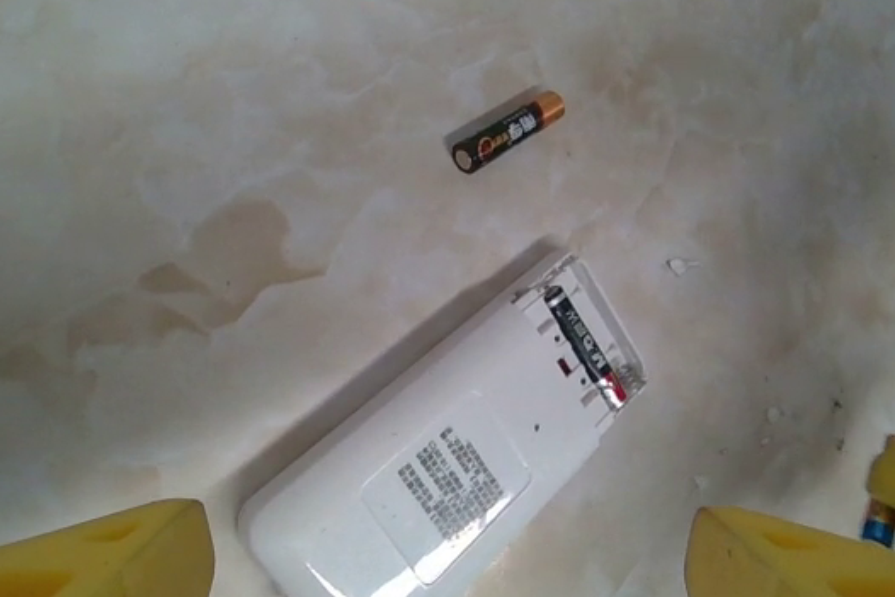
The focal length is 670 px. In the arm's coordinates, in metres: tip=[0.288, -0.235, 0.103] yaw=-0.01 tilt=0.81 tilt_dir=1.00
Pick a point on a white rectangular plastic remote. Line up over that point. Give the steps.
White rectangular plastic remote: pixel (424, 509)
Going straight down, the gripper lands at: (297, 495)
Offset right in the image ≈ 0.032 m
Offset up in the image ≈ -0.004 m
Image right, in the arm's axes = (cos(yaw), sin(yaw)) = (cos(-0.01), sin(-0.01)) = (1.000, -0.010)
Image up, in the arm's axes = (-sin(yaw), cos(yaw)) = (0.010, 1.000)
Move = offset right × image right + offset up × image up = 0.032 × (1.000, -0.010) + (-0.004) × (0.010, 1.000) = (0.032, -0.004) m
Target = tip + move = (0.288, -0.235) + (0.032, -0.004) = (0.320, -0.239) m
Length of the move = √(0.032² + (-0.004)²) = 0.032 m
Lined up already (within 0.02 m)? 0.032 ≥ 0.02, so no
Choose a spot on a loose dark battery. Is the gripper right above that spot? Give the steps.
Loose dark battery: pixel (509, 131)
Going straight down, the gripper lands at: (297, 495)
Offset right in the image ≈ 0.061 m
Offset up in the image ≈ 0.106 m
Image right, in the arm's axes = (cos(yaw), sin(yaw)) = (cos(-0.01), sin(-0.01)) = (1.000, -0.010)
Image up, in the arm's axes = (-sin(yaw), cos(yaw)) = (0.010, 1.000)
Move = offset right × image right + offset up × image up = 0.061 × (1.000, -0.010) + 0.106 × (0.010, 1.000) = (0.062, 0.105) m
Target = tip + move = (0.288, -0.235) + (0.062, 0.105) = (0.350, -0.130) m
Length of the move = √(0.062² + 0.105²) = 0.122 m
Lined up (within 0.02 m)? 0.122 ≥ 0.02, so no
